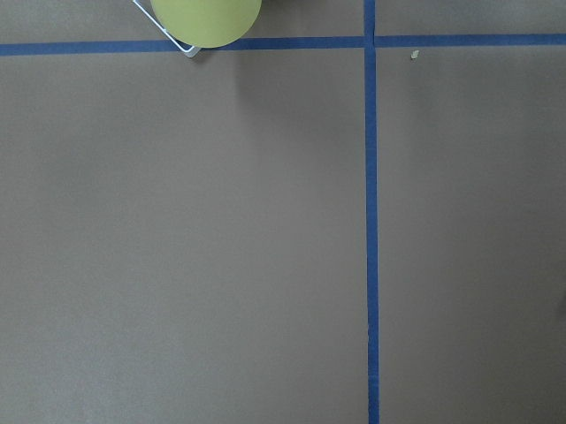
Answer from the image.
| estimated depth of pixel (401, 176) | 36.8 cm |
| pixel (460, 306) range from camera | 37.7 cm |
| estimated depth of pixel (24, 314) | 37.2 cm |
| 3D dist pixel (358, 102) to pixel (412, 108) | 4.8 cm |
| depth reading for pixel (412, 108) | 36.5 cm |
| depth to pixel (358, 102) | 36.4 cm |
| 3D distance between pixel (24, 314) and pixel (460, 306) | 39.7 cm |
